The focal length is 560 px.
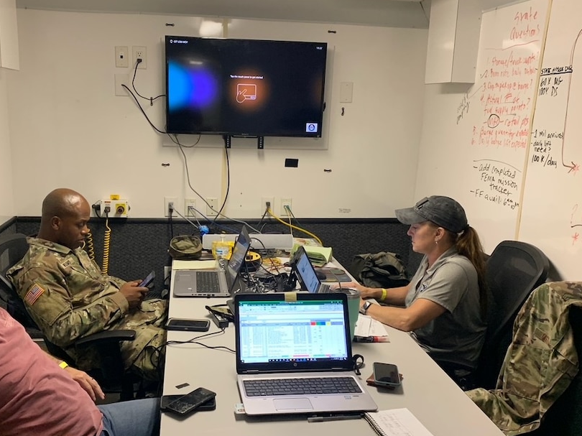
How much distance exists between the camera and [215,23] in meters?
3.75

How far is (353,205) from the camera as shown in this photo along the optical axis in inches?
165

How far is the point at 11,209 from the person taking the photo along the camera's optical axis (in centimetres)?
364

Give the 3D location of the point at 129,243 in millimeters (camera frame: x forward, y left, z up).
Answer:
(3871, 1142, -183)

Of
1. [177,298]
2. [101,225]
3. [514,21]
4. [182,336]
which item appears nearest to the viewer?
[182,336]

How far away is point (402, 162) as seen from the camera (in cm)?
422

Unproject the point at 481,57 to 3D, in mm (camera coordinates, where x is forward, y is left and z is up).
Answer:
(3486, -1136, 963)

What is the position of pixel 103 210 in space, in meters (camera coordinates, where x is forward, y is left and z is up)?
(3.78, 1.30, 0.06)

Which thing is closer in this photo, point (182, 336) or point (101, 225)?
point (182, 336)

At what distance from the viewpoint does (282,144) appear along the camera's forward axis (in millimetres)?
4000

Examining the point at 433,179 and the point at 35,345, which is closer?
the point at 35,345

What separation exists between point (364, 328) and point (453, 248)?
60 centimetres

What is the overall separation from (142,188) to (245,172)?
73 cm

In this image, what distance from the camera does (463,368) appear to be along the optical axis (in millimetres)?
2298

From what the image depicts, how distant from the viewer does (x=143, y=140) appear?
149 inches

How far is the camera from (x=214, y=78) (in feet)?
12.3

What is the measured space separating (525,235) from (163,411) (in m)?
2.19

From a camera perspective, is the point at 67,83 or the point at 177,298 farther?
the point at 67,83

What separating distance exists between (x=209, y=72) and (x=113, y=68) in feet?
2.08

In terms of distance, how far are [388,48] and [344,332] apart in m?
2.70

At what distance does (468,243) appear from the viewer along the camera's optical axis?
252 centimetres

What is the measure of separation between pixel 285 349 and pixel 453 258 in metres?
0.97

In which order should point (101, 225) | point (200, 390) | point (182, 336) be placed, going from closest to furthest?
point (200, 390), point (182, 336), point (101, 225)
